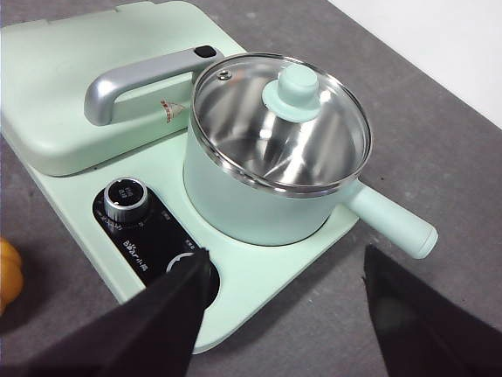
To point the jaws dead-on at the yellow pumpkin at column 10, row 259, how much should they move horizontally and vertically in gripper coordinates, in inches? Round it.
Move the gripper 8 inches to the left and 4 inches down.
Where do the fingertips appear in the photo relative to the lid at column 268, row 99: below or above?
In the photo, the fingertips are below the lid at column 268, row 99.
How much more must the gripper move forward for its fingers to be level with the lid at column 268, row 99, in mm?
204 millimetres in the pointing direction.
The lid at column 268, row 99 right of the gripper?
No
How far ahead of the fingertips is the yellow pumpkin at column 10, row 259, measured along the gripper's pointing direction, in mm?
The yellow pumpkin at column 10, row 259: 150 millimetres.
